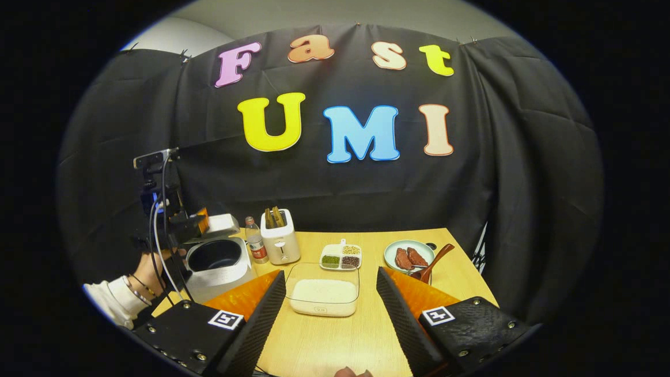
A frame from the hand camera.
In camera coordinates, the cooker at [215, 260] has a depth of 20.6 inches.
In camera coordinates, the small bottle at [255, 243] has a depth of 23.8 inches.
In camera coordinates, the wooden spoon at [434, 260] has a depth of 18.1 inches.
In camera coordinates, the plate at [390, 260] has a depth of 25.2 inches.
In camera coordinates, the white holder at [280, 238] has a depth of 23.7 inches.
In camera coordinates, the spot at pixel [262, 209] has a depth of 35.7 inches.
